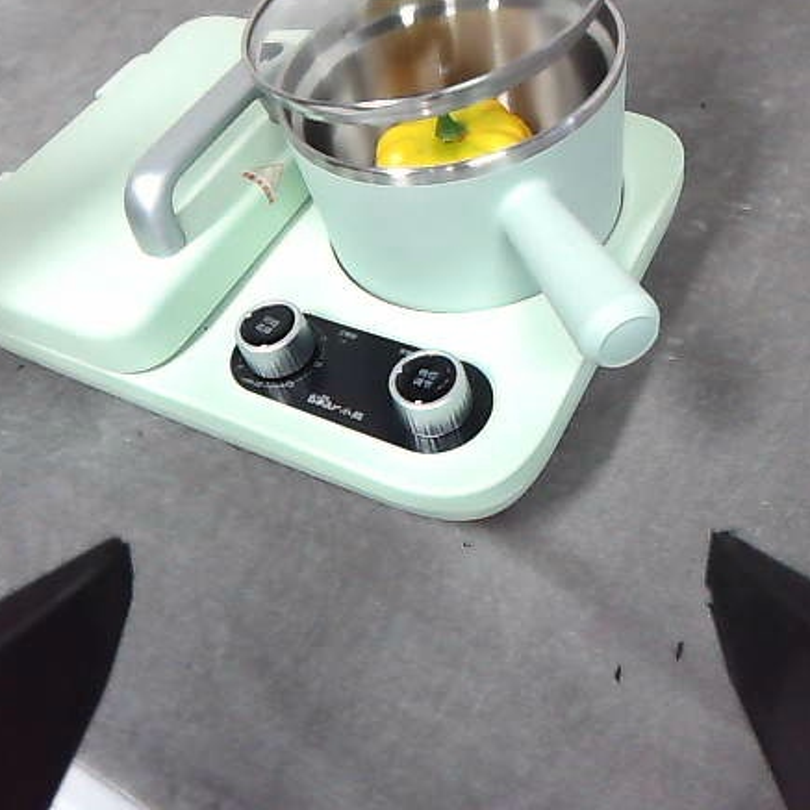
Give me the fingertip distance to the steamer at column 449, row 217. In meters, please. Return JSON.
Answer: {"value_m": 0.242}
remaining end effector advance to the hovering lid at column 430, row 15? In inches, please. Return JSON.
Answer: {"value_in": 10.7}
